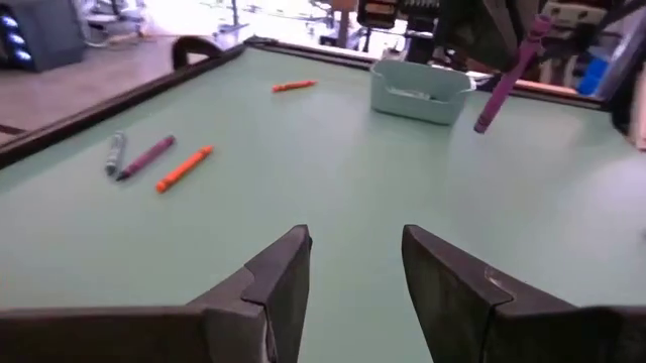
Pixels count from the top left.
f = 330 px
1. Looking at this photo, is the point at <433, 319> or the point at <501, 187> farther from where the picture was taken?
The point at <501, 187>.
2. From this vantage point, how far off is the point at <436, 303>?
8.0 centimeters.
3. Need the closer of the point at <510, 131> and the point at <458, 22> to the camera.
The point at <458, 22>.
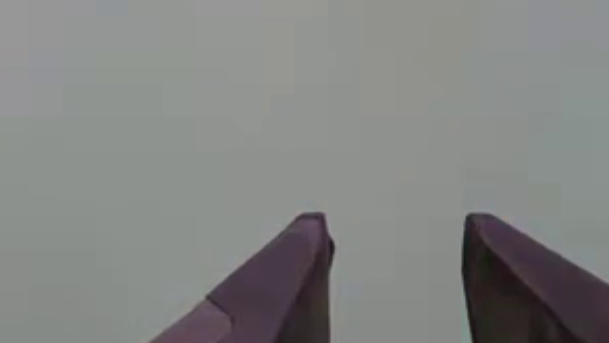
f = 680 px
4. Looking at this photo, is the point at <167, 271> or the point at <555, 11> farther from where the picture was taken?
The point at <555, 11>.
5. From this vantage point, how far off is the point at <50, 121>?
26.3 centimeters.
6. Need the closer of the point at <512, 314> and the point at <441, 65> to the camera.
The point at <512, 314>.
